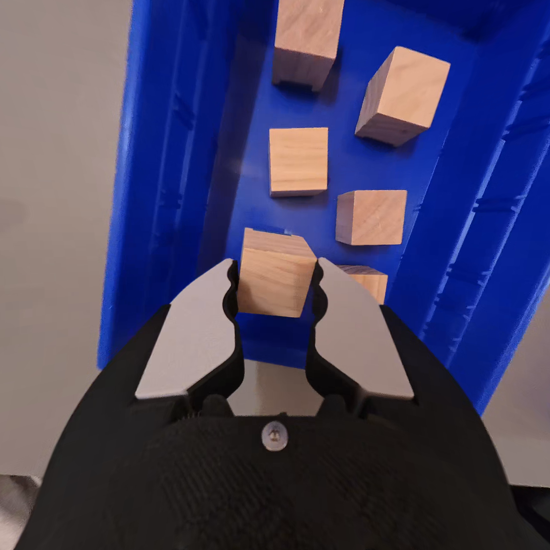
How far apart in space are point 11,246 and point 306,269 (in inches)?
9.79

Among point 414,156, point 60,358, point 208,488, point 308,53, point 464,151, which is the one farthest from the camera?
point 60,358

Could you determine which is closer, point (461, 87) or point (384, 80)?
point (384, 80)

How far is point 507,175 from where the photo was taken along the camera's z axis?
0.14 metres

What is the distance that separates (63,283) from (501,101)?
1.194 ft

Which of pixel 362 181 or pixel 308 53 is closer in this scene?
pixel 308 53

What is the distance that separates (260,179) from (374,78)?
0.358 ft

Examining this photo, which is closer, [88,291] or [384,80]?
[384,80]

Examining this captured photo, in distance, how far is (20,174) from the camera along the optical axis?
18.2cm

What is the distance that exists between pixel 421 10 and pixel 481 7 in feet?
0.12

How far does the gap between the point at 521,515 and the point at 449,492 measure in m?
0.97

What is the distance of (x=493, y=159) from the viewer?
15.3 cm

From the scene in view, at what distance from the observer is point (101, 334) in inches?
4.34

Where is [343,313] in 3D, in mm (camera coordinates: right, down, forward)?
(26, 15, 88)

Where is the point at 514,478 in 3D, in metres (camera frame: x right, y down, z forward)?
(0.345, 0.293, 0.332)

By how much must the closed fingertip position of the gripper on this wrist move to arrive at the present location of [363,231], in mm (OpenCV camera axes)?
(65, -25, 24)

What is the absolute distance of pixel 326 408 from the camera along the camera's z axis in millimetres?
58

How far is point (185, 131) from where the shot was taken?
0.436 feet

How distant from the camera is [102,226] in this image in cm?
19.5

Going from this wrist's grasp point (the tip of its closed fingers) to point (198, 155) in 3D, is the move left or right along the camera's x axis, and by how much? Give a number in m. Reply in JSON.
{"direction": "left", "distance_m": 0.051}

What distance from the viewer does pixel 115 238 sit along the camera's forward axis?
0.330ft

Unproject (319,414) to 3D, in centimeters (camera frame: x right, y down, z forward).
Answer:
(1.1, 3.5, 5.8)

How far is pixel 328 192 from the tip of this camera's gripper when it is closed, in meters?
0.10

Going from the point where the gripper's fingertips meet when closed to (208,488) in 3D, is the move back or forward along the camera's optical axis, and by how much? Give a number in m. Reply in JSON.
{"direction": "back", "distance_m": 0.102}

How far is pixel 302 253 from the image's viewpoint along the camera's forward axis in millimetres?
124

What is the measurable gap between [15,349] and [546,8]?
0.47m

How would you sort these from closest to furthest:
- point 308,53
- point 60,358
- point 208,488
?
point 208,488 → point 308,53 → point 60,358
